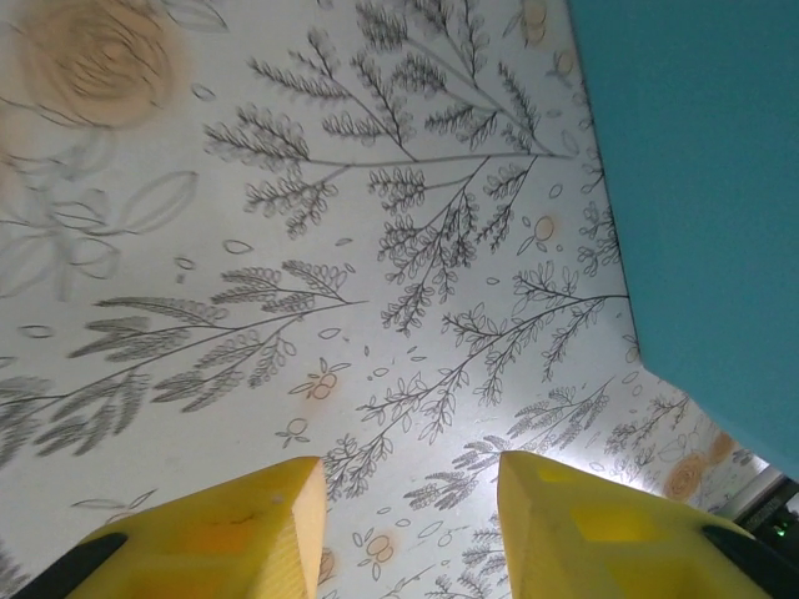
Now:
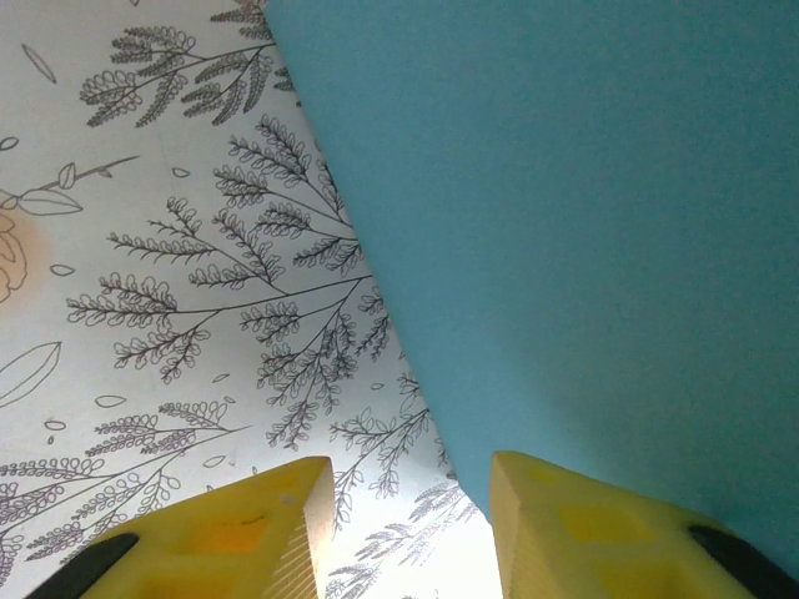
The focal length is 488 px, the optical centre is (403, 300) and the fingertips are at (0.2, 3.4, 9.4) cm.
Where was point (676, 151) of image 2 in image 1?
out of view
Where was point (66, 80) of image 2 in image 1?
out of view
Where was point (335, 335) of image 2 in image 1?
[458, 215]
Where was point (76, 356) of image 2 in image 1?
[210, 191]
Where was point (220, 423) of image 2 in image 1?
[338, 292]
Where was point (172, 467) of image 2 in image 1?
[290, 331]
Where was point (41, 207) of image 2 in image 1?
[188, 18]
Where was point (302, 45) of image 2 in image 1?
out of view
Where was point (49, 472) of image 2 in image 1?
[177, 313]
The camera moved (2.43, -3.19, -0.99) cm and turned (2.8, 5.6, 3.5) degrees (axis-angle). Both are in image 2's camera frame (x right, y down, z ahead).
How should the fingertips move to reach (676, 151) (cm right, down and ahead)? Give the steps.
Same point in image 1: out of view, so can't triangulate
Depth: about 5.9 cm
Right of the camera = (x - centre x) * depth / focal length = (676 - 403) * 5.9 / 488 = 3.3 cm
Down from the camera = (y - centre y) * depth / focal length = (151 - 300) * 5.9 / 488 = -1.8 cm
Offset = (right, down, depth) - fingertips = (3.3, -1.8, 5.9) - (0.2, 3.4, 9.4) = (3.1, -5.2, -3.5) cm
Would closing now pinch that exact spot? no
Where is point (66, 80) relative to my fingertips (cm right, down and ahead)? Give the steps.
Same point in image 1: out of view, so can't triangulate
Depth: about 11.2 cm
Right of the camera = (x - centre x) * depth / focal length = (66 - 403) * 11.2 / 488 = -7.7 cm
Down from the camera = (y - centre y) * depth / focal length = (80 - 300) * 11.2 / 488 = -5.0 cm
Offset = (right, down, depth) - fingertips = (-7.7, -5.0, 11.2) - (0.2, 3.4, 9.4) = (-7.9, -8.4, 1.8) cm
Would closing now pinch that exact spot? no
